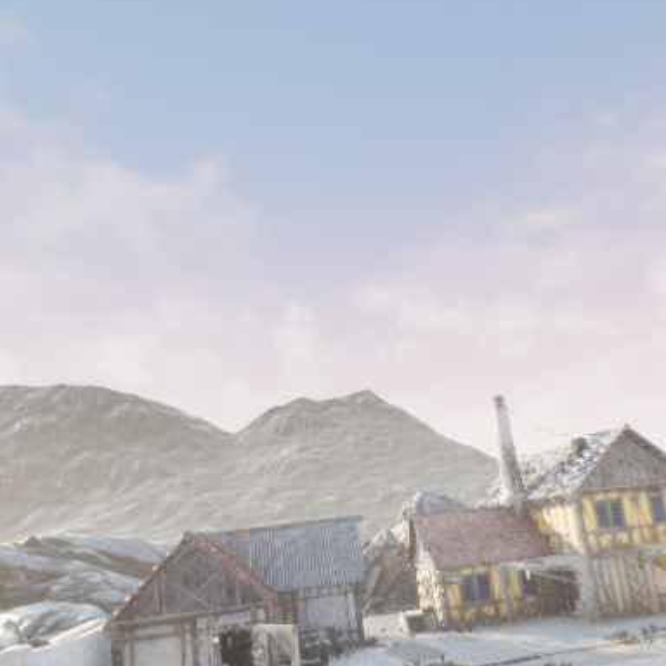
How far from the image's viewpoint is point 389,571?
34.3 m

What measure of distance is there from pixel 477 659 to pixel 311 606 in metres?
8.68

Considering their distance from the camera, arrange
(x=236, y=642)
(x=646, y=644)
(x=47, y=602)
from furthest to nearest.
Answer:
(x=47, y=602) → (x=236, y=642) → (x=646, y=644)

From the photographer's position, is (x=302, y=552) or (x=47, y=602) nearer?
(x=302, y=552)

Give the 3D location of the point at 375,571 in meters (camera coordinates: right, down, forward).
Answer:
(2.85, 16.02, 34.53)

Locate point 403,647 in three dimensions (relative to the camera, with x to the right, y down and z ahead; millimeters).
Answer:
(3152, 14192, 22720)

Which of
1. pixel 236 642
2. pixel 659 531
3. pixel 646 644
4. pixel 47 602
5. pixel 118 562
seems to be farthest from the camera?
pixel 118 562

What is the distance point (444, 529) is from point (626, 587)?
912 cm

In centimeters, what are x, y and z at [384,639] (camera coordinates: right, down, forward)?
(252, 1514, 2502)

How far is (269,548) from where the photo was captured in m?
26.3

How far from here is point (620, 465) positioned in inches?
1025

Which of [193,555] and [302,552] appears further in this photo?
[302,552]

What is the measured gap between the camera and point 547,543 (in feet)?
90.3

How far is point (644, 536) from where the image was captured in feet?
82.4

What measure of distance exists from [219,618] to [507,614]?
1496 cm

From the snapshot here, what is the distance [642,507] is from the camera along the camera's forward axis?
25.6 m

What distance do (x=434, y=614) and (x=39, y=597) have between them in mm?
23653

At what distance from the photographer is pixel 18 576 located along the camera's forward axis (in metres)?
32.9

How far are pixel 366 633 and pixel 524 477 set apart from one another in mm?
13426

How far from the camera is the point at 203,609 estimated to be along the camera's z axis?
19467mm

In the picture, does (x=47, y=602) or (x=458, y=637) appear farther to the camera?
(x=47, y=602)

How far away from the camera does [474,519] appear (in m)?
29.1

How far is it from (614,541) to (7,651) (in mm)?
24862
